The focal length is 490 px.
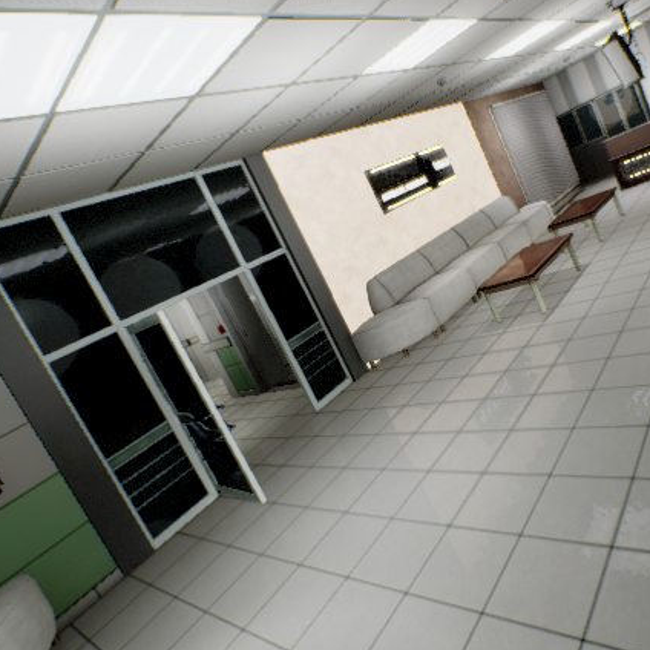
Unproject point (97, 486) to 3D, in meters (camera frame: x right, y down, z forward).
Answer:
(-1.97, 1.41, 4.79)

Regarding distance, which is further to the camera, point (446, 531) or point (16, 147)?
point (16, 147)

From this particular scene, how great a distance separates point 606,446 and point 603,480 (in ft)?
1.05

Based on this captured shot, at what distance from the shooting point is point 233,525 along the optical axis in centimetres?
466

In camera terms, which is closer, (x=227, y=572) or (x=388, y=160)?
(x=227, y=572)

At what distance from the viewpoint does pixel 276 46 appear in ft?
11.1

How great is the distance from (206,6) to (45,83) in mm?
935

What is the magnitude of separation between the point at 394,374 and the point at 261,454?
1.85 metres

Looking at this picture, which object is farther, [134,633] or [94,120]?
[134,633]

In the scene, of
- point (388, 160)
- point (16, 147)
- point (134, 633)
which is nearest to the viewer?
point (16, 147)

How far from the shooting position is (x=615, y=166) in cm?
1002

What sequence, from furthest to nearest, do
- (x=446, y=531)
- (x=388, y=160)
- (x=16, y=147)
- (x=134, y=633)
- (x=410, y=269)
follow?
(x=388, y=160)
(x=410, y=269)
(x=134, y=633)
(x=16, y=147)
(x=446, y=531)

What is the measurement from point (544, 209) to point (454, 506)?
8.21 metres

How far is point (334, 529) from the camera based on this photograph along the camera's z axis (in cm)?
375

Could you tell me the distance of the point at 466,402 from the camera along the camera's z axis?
4.53 metres

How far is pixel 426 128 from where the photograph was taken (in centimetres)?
900

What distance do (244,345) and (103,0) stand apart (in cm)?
667

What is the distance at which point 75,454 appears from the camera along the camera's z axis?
15.5ft

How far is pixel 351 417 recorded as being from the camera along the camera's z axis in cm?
563

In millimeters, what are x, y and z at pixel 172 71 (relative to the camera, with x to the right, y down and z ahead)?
(-942, -1611, 3115)

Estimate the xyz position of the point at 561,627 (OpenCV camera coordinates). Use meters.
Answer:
(1.04, 1.30, 2.13)

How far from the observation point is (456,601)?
256 centimetres

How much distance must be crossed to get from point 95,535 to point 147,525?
45 centimetres
